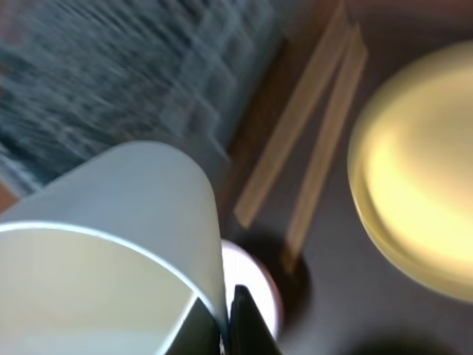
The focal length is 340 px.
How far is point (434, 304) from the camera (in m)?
0.274
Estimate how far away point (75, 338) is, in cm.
11.9
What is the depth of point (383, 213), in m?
0.301
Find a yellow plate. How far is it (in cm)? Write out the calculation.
Location: (454, 153)
Endpoints: (455, 46), (455, 296)
Size in pixels = 296 - 46 = 250 px
Real size ≈ 20.9 cm
Depth = focal length * real size / size in pixels = 340 * 20.9 / 250 = 28.4 cm
